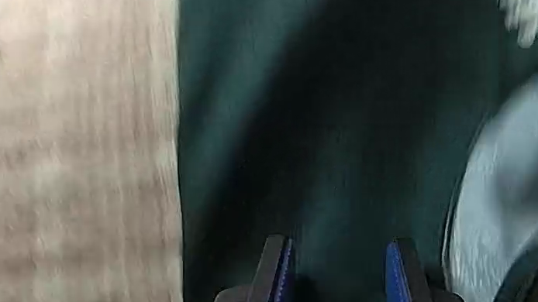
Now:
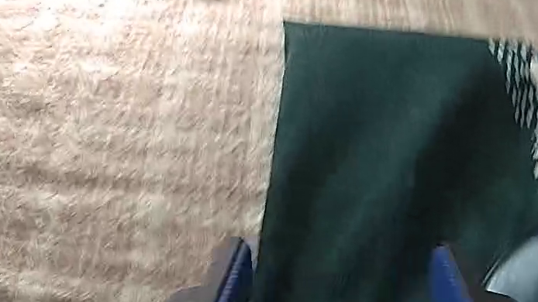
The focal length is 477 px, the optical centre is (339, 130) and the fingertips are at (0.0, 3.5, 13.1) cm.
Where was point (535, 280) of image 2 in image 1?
[534, 147]
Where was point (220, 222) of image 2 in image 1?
[130, 177]
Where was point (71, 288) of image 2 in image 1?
out of view
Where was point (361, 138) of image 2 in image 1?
[276, 23]
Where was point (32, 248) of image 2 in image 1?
out of view
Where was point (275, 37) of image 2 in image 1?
out of view
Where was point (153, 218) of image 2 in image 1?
[53, 193]
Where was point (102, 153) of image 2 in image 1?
out of view
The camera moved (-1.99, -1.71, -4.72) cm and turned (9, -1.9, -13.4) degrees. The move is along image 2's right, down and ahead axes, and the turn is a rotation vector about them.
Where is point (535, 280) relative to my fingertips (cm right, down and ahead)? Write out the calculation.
Match in image 1: (534, 147)
Lens distortion: too large to triangulate
Depth ~ 19.6 cm
Right of the camera ~ 8.9 cm
Down from the camera ~ 6.8 cm
From the fingertips = (right, down, depth) - fingertips = (8.9, 6.8, 19.6) - (0.0, 3.5, 13.1) = (8.9, 3.3, 6.5) cm
Would closing now pinch that exact spot? no
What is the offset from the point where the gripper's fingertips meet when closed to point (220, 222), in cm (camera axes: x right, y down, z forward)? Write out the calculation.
Match in image 1: (130, 177)
Lens distortion: too large to triangulate
Depth ~ 19.5 cm
Right of the camera ~ -5.0 cm
Down from the camera ~ 3.9 cm
From the fingertips = (right, down, depth) - fingertips = (-5.0, 3.9, 19.5) - (0.0, 3.5, 13.1) = (-5.0, 0.4, 6.4) cm
Would closing now pinch that exact spot? no
